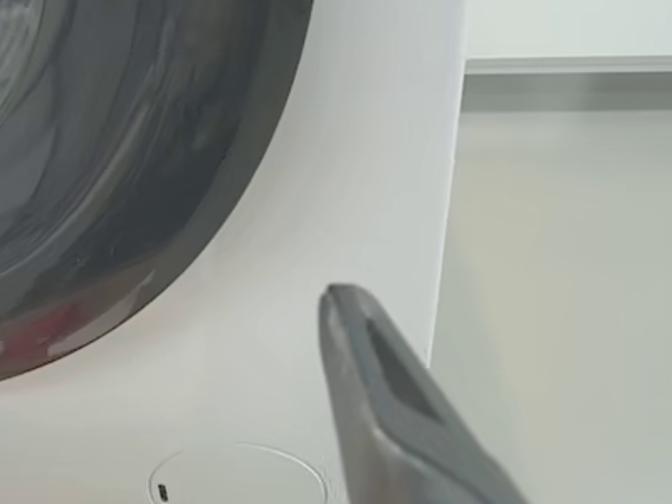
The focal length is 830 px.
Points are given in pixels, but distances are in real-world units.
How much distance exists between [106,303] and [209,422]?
13.0 cm

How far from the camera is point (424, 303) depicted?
1.432ft

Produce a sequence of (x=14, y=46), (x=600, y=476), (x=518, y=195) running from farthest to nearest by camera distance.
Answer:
(x=518, y=195) > (x=600, y=476) > (x=14, y=46)

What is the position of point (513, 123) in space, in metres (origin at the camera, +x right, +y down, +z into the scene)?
(0.215, -0.160, 1.096)

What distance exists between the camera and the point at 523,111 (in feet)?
3.666

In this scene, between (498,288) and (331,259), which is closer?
(331,259)

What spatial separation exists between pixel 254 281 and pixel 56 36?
15.5 centimetres

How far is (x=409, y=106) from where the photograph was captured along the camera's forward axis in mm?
369

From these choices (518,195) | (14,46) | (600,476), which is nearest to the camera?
(14,46)

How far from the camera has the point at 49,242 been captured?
362 mm

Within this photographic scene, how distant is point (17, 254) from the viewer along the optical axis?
1.193 ft

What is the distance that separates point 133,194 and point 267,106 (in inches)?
2.77

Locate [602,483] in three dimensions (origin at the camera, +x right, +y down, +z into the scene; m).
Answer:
(0.194, 0.172, 0.648)

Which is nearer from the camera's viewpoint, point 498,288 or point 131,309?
point 131,309

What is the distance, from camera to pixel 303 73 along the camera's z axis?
13.96 inches

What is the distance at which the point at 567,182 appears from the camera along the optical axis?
97.8cm

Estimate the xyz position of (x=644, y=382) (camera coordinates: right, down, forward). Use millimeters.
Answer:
(251, 109, 733)

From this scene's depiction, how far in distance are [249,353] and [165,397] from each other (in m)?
0.060

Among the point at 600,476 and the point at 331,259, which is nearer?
the point at 331,259

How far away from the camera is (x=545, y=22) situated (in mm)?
993

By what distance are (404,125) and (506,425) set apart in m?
0.388

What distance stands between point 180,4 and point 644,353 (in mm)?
579

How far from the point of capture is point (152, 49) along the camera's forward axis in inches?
12.69
